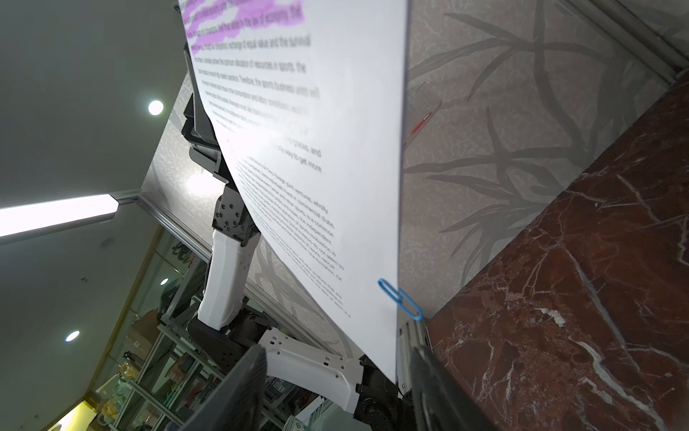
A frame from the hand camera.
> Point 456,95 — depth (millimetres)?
That's 584 millimetres.
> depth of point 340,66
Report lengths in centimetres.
6.4 centimetres or so.
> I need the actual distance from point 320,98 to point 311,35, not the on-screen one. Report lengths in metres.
I'd say 0.015 metres.
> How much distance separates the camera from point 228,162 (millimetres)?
227 millimetres.
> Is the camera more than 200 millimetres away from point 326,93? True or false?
False
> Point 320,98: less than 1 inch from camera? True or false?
False
